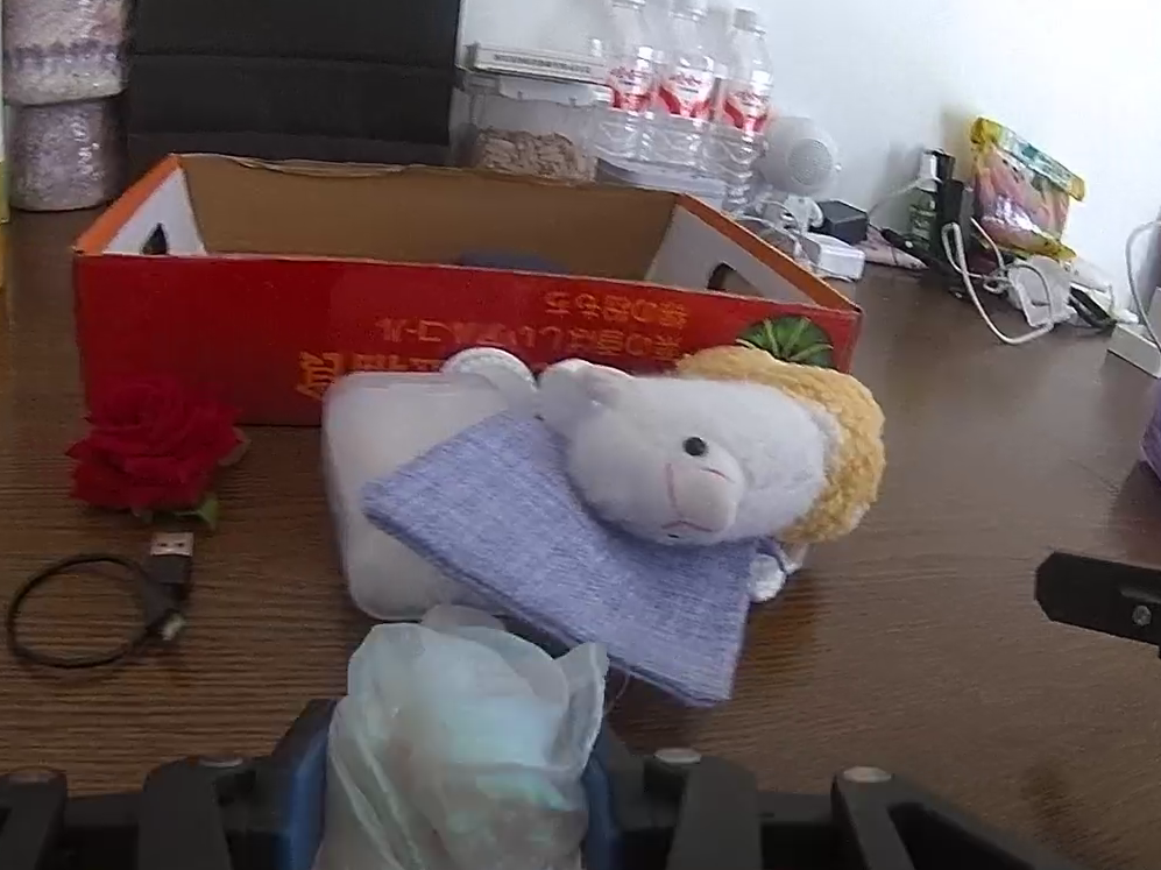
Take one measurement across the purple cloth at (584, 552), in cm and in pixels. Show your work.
True span ≈ 9.4 cm
Opposite edges: (417, 458), (740, 640)
Apparent span = √((740 - 417)² + (640 - 458)²) = 371 px
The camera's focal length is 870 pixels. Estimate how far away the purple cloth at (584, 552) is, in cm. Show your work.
Depth = focal length × true span / apparent span = 870 × 9.4 / 371 = 22.0 cm
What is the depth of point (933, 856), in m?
0.080
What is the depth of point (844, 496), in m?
0.264
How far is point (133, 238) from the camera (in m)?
0.366
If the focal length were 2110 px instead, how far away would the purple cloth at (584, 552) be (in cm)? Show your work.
Depth = focal length × true span / apparent span = 2110 × 9.4 / 371 = 53.5 cm
